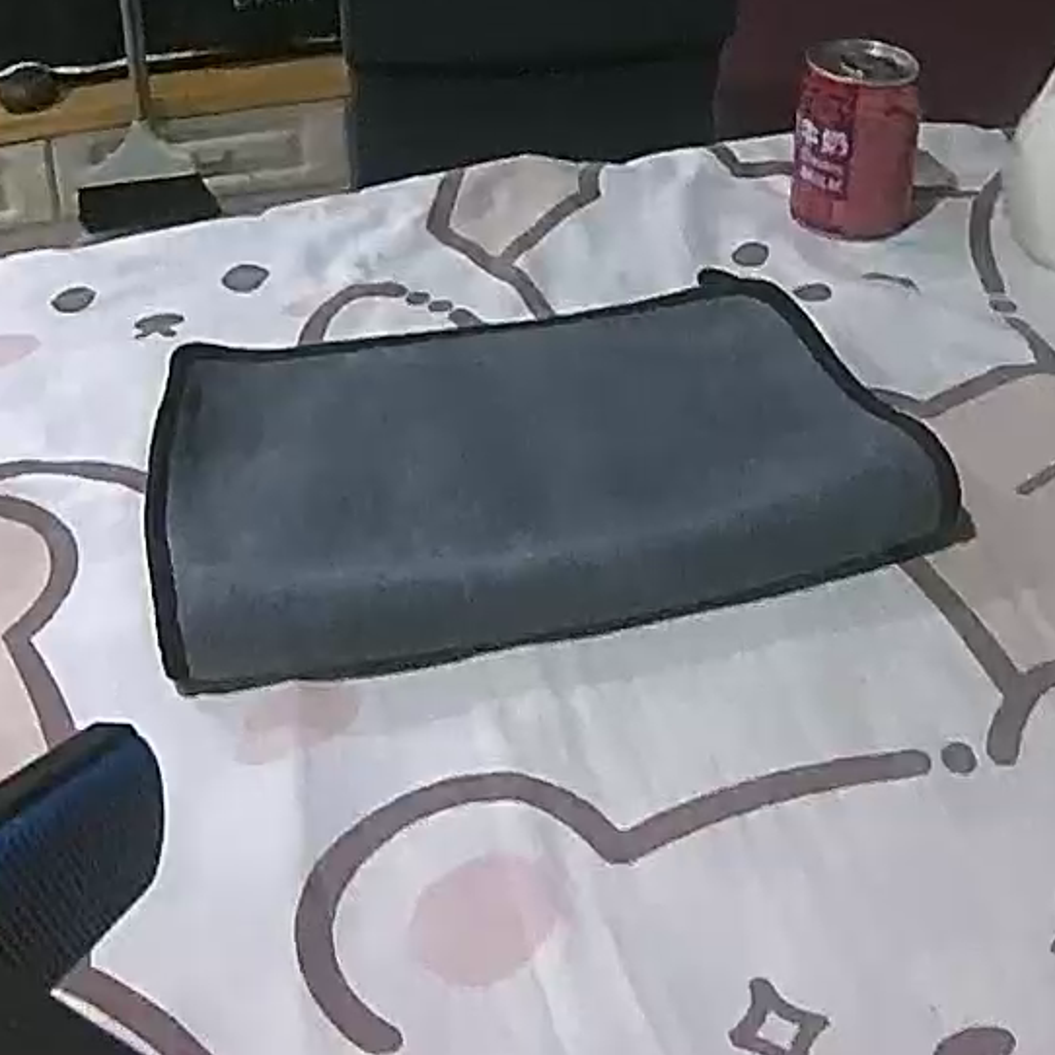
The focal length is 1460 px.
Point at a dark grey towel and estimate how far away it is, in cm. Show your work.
Location: (390, 505)
Edges: (148, 526), (918, 423)
Apparent size = √((918 - 148)² + (526 - 423)²) = 777 px
True size ≈ 29.7 cm
Depth = focal length × true size / apparent size = 1460 × 29.7 / 777 = 55.8 cm
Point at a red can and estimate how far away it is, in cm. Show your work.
Location: (855, 100)
Edges: (845, 237), (866, 39)
Apparent size = √((866 - 845)² + (237 - 39)²) = 199 px
True size ≈ 10.5 cm
Depth = focal length × true size / apparent size = 1460 × 10.5 / 199 = 77.0 cm
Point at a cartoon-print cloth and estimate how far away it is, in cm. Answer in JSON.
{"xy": [791, 865], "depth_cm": 42.4}
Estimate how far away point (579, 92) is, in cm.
139.3
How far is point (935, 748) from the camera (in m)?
0.464
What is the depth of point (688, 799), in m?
0.445
